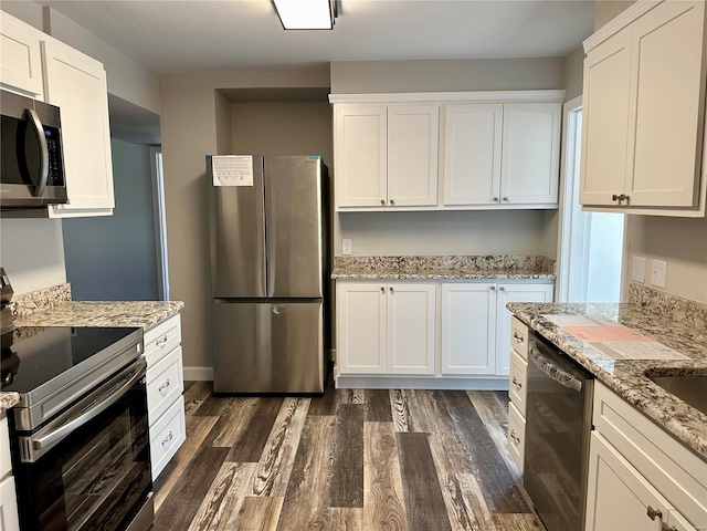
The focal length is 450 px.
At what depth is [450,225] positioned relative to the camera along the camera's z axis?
146 inches

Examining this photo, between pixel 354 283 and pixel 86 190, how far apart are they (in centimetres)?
186

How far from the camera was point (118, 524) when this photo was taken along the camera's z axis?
176 cm

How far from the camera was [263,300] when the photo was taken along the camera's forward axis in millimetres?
3387

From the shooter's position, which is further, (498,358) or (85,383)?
(498,358)

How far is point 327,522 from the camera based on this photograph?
6.75 ft

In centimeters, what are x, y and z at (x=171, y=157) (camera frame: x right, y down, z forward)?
(-149, -88, 366)

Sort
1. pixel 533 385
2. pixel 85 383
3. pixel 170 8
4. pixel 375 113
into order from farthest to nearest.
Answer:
pixel 375 113
pixel 170 8
pixel 533 385
pixel 85 383

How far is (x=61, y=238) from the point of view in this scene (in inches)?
97.8

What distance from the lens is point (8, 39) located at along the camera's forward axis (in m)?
1.71

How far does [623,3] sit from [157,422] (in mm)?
3023

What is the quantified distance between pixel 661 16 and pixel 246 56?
255cm

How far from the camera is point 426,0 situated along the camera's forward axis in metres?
2.37

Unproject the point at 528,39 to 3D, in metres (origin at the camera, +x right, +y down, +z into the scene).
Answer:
(1.16, -1.49, 2.95)

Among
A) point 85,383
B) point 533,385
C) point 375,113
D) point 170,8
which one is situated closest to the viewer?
point 85,383

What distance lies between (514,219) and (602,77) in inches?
68.3

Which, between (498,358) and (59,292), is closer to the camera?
(59,292)

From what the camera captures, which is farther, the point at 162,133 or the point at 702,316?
the point at 162,133

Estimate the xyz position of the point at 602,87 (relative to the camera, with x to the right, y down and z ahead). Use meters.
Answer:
(1.13, -0.81, 2.03)

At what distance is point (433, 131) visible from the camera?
3.36m

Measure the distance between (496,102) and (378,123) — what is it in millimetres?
888

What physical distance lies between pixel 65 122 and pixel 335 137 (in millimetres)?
1822

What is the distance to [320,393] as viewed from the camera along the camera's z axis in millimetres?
3471
